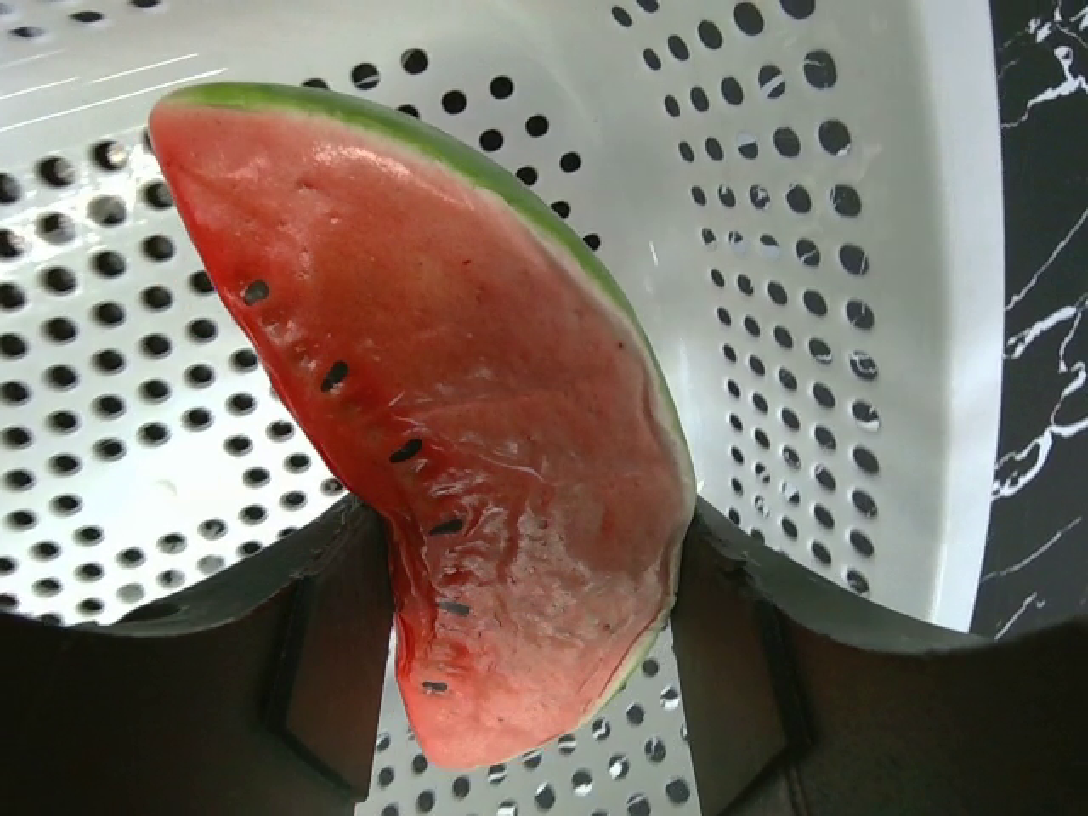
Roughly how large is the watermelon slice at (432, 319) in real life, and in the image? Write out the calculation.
True span ≈ 11.7 cm
Endpoints: (329, 92), (606, 702)
Span in pixels = sqrt((606 - 329)^2 + (702 - 92)^2) = 670 px
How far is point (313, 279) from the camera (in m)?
0.095
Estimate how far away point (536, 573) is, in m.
0.119
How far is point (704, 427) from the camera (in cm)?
20.5
